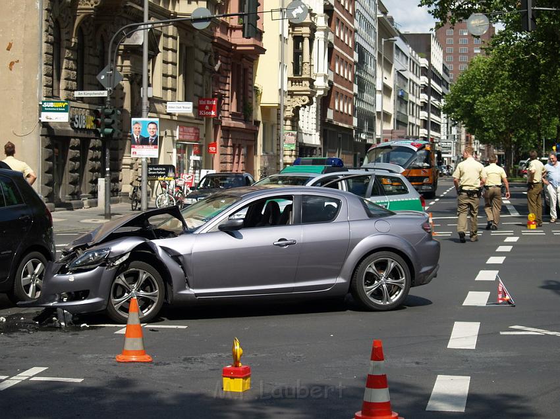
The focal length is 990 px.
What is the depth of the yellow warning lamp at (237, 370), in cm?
682.0
